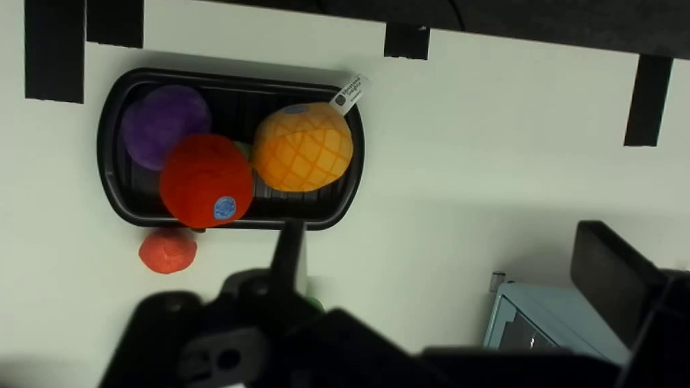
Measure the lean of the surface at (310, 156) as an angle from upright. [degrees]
about 89°

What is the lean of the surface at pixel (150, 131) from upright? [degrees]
about 70°

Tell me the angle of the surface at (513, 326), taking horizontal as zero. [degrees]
about 84°

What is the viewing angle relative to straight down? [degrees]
about 22°

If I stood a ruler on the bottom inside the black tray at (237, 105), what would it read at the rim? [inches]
about 0.7in

